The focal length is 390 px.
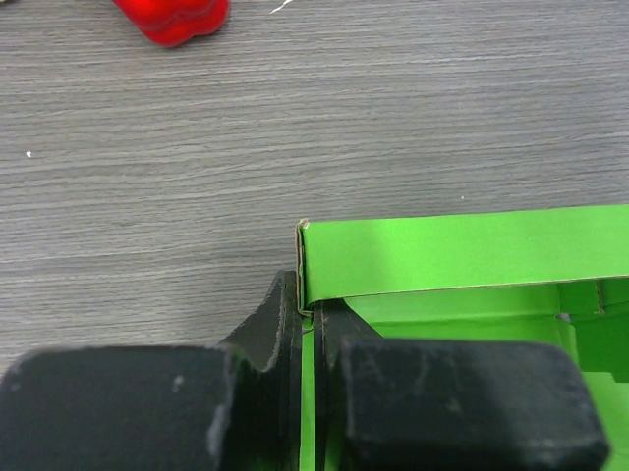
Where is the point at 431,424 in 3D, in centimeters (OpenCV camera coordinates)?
(0.9, 1.4, 3.0)

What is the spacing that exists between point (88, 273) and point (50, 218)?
1.33 inches

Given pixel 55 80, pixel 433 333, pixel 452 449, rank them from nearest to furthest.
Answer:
1. pixel 452 449
2. pixel 433 333
3. pixel 55 80

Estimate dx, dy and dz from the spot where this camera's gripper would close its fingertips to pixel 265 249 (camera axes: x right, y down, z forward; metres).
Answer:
(-0.020, -0.012, 0.035)

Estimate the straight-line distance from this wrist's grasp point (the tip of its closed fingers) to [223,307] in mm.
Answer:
50

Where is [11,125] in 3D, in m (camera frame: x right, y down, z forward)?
(-0.153, -0.057, 0.192)

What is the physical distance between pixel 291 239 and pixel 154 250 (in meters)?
0.065

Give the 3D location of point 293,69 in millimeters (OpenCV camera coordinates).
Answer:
(-12, -90, 206)

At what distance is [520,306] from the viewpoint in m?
0.180

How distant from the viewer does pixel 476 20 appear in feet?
0.718

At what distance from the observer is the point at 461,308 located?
0.179m

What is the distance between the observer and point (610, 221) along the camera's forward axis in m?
0.109

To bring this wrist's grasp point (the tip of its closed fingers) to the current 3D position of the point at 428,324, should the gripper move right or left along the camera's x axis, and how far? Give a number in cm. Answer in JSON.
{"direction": "right", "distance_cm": 5.5}

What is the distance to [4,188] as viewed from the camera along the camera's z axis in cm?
18.4

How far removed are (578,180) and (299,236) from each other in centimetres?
17.2

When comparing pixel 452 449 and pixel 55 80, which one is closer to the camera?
pixel 452 449

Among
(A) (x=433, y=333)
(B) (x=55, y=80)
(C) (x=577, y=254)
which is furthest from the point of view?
(B) (x=55, y=80)

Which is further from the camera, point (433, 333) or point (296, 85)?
point (296, 85)

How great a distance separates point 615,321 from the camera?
0.158m

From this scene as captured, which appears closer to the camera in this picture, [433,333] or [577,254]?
[577,254]

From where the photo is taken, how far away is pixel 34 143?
19.0 cm

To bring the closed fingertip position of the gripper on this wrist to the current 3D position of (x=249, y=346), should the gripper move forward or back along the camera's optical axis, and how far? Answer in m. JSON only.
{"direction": "back", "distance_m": 0.070}

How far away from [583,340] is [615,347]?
1.4cm

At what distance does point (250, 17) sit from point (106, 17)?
0.078 metres

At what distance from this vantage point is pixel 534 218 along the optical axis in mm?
109

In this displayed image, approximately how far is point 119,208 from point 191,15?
3.85 inches

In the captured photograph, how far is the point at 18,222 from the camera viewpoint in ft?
0.595
